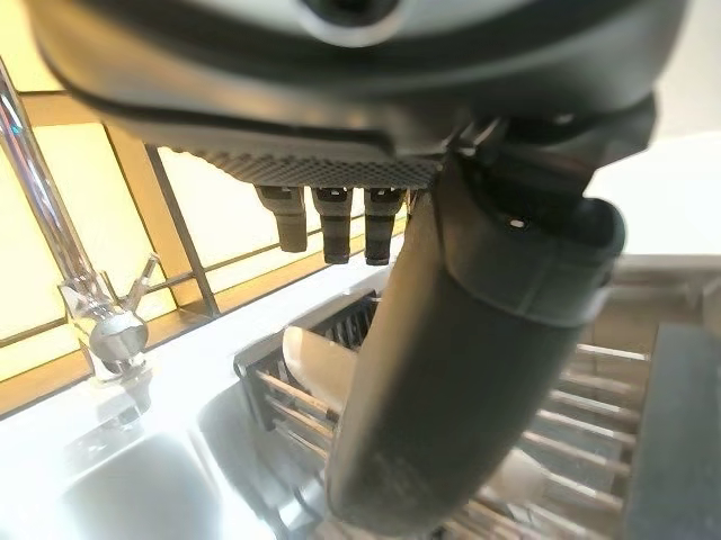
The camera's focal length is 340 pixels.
**Please report the distance between the lens and the spot at <272, 297>. In centimetres, please. Leave out the unit.**
50.0

**Which is the far one, the spot at <540, 376> or the spot at <142, 496>?**
spot at <142, 496>

**How far away does the spot at <539, 371> sit from the point where this was shot in centimetres? Leave out the unit.**
6.6

**Between the spot at <220, 413> and the spot at <285, 171>, which is further from where the shot was taken?**
spot at <220, 413>

